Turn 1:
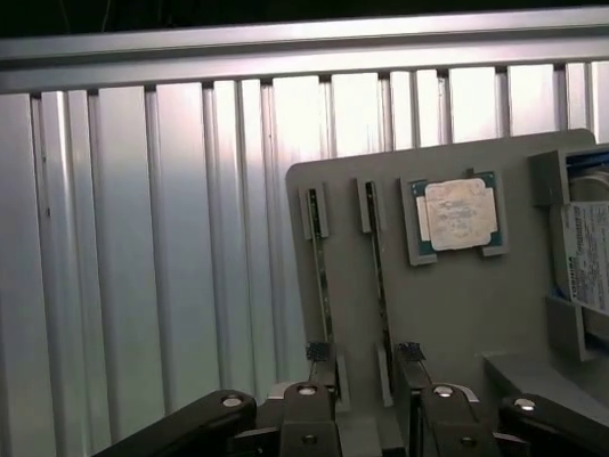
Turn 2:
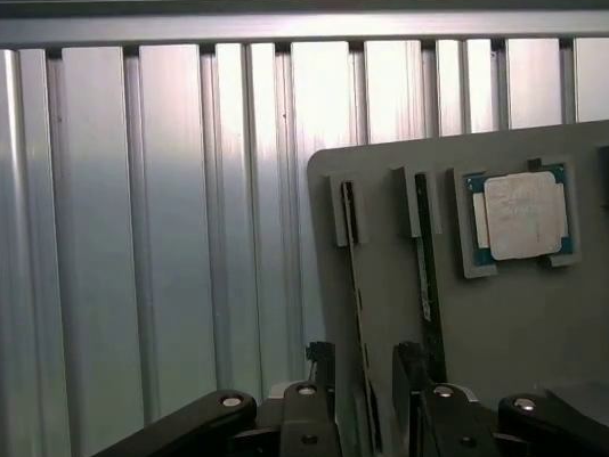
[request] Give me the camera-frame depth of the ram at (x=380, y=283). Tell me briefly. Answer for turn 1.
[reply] Looks like 11 inches.
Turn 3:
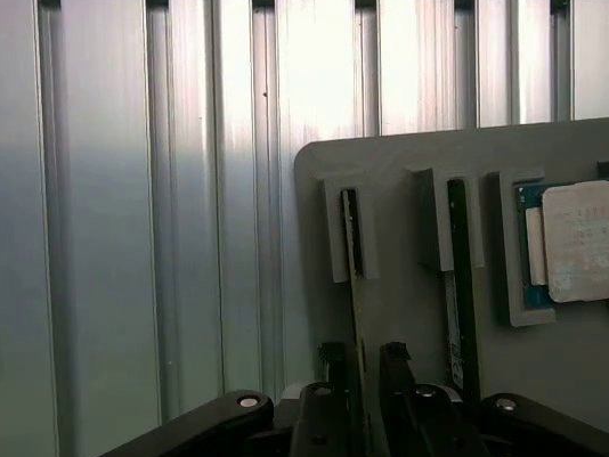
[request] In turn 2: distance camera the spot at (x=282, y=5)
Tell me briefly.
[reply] Estimated at 9 inches.
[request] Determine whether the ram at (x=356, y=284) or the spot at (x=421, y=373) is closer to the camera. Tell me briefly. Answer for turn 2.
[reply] The spot at (x=421, y=373), by the look of it.
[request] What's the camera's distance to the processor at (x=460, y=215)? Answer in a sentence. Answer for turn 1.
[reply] It's about 11 inches away.
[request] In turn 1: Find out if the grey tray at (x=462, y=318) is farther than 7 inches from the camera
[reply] Yes
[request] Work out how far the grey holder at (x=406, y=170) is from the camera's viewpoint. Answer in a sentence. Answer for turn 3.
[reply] That's 7 inches.
